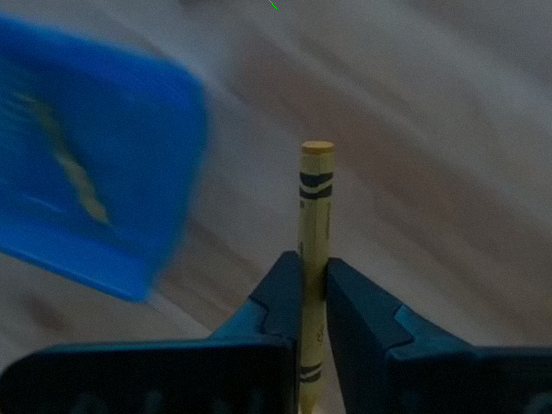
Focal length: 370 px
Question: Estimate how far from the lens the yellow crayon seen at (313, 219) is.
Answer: 0.096 m.

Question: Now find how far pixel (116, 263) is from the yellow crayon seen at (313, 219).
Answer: 0.149 m.

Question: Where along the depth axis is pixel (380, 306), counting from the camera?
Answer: 0.073 m.

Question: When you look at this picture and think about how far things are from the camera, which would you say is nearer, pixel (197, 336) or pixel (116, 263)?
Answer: Pixel (116, 263).

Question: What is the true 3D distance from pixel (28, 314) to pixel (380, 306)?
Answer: 0.278 m.

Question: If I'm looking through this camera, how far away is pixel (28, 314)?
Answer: 0.264 m.

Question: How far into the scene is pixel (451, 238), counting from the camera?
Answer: 0.206 m.

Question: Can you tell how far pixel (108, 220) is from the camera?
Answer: 0.243 m.

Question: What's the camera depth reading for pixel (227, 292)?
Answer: 0.234 m.

